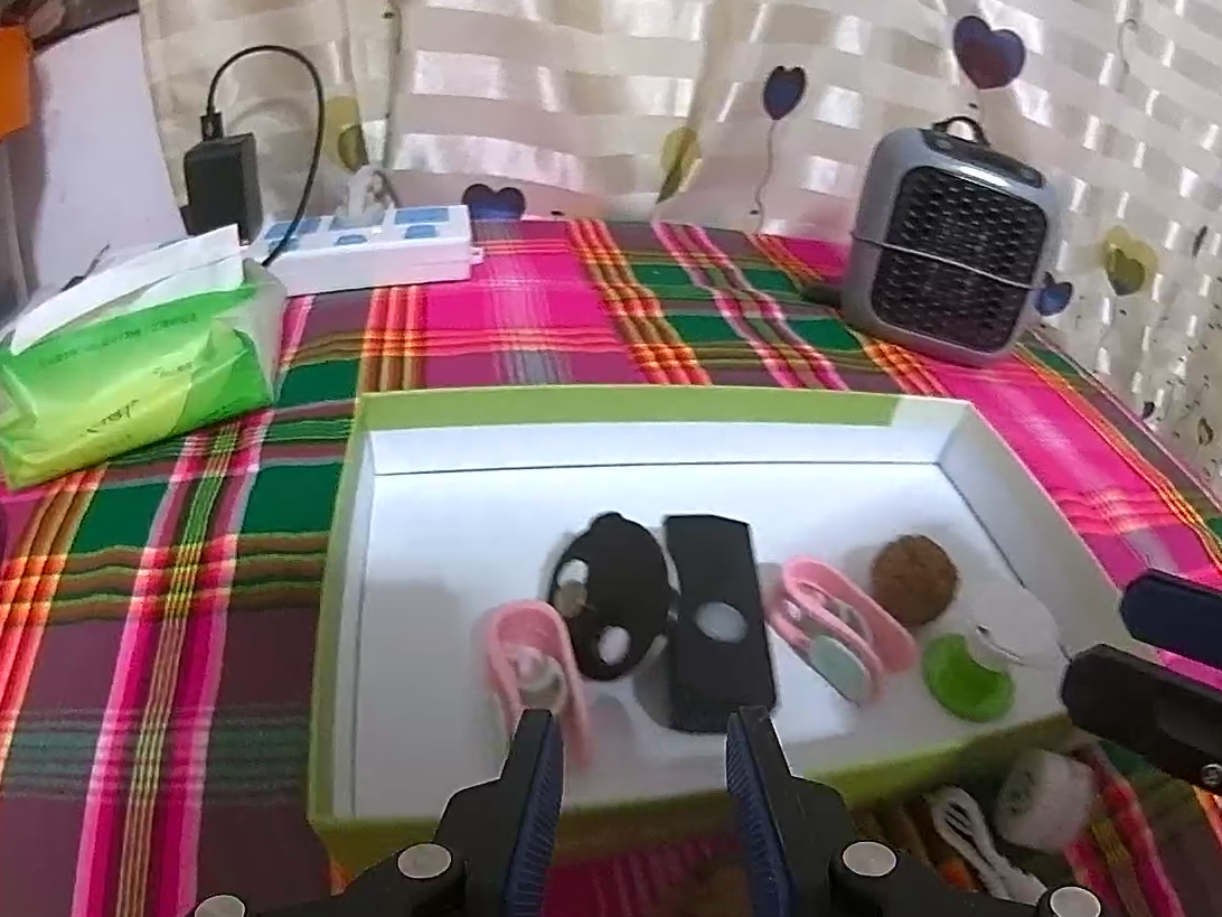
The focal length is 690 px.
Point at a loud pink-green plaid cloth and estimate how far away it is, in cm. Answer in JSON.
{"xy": [191, 552], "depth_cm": 19.9}
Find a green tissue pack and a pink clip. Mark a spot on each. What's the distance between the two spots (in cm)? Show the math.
Green tissue pack: at (167, 339), depth ≈ 22.6 cm
Pink clip: at (527, 638), depth ≈ 17.9 cm
Gap across the image ≈ 20.0 cm
Depth gap = 22.6 − 17.9 = 4.7 cm
Straight-line distance = √(gap across the image² + depth gap²) = √(20.0² + 4.7²) = 20.5 cm
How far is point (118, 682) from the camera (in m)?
0.161
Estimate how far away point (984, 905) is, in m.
0.070
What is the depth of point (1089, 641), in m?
0.207
